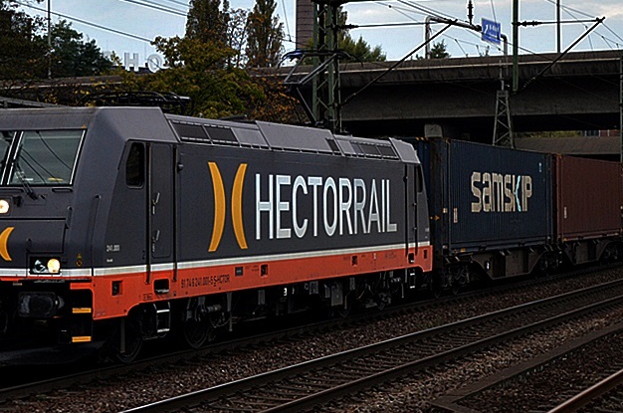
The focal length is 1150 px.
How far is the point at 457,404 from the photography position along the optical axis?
507 inches

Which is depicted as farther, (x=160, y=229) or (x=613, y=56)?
(x=613, y=56)

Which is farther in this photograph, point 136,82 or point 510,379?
point 136,82

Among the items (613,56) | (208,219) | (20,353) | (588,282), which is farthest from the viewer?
(613,56)

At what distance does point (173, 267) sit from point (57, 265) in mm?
2077

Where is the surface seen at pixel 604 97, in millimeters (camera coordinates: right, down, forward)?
(13185, -4944, 52249)

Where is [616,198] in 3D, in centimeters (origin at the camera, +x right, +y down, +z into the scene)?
(1024, -28, 3920)

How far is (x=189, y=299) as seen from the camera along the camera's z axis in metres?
15.5

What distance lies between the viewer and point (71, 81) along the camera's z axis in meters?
53.5

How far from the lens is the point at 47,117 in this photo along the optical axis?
1398 cm

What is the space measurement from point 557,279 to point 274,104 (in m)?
16.7

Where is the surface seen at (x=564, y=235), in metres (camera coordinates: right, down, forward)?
(7.32, 0.82, 33.72)

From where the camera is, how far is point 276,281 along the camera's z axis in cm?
1769

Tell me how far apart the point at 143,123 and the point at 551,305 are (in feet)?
41.6

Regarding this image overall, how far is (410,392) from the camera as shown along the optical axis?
541 inches

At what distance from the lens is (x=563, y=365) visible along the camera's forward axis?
15853mm

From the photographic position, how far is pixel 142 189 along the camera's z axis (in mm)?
14046

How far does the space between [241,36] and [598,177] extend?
135ft

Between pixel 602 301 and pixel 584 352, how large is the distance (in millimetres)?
8097

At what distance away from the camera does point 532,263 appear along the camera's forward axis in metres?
31.9

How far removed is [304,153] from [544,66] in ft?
109

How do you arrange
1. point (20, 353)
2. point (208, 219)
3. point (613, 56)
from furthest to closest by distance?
point (613, 56) > point (208, 219) > point (20, 353)

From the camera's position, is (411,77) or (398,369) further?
(411,77)
